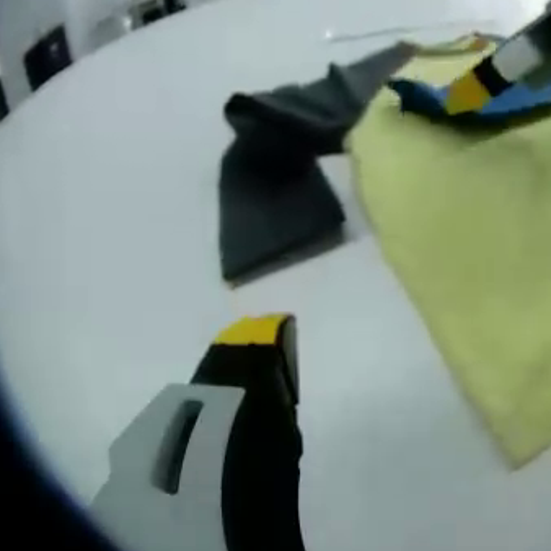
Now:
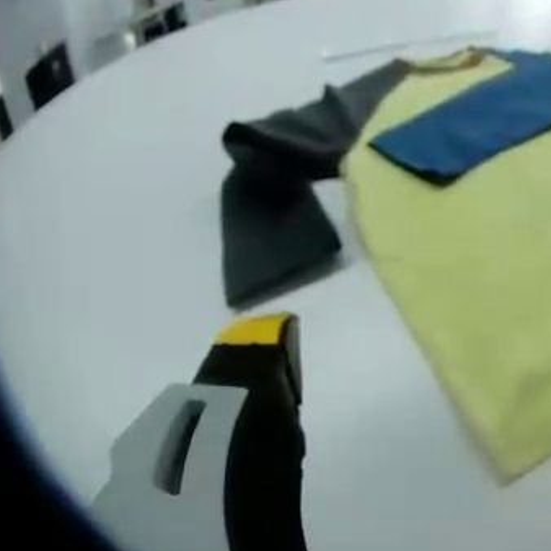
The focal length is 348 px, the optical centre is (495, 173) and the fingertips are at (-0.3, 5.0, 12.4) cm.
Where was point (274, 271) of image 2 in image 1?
[274, 245]
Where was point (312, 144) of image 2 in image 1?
[317, 119]
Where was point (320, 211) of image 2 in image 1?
[324, 184]
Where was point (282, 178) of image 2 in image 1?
[287, 151]
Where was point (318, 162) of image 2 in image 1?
[323, 137]
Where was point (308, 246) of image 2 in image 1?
[311, 220]
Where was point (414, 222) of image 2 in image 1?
[420, 199]
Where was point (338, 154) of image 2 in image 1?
[342, 129]
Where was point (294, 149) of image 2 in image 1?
[298, 123]
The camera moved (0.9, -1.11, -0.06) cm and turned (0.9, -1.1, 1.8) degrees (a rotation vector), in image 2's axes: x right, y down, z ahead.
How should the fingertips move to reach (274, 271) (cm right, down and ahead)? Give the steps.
Same point in image 1: (274, 245)
Lens distortion: too large to triangulate
Depth ≈ 17.8 cm
Right of the camera ≈ -13.8 cm
Down from the camera ≈ 6.1 cm
From the fingertips = (right, down, depth) − fingertips = (-13.8, 6.1, 17.8) − (-0.3, 5.0, 12.4) = (-13.5, 1.1, 5.4) cm
Between the fingers? no
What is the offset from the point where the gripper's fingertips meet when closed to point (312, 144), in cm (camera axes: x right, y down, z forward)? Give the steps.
Same point in image 1: (317, 119)
Lens distortion: too large to triangulate
Depth ≈ 25.4 cm
Right of the camera ≈ -15.0 cm
Down from the camera ≈ -2.4 cm
From the fingertips = (right, down, depth) − fingertips = (-15.0, -2.4, 25.4) − (-0.3, 5.0, 12.4) = (-14.7, -7.4, 13.0) cm
Between the fingers? no
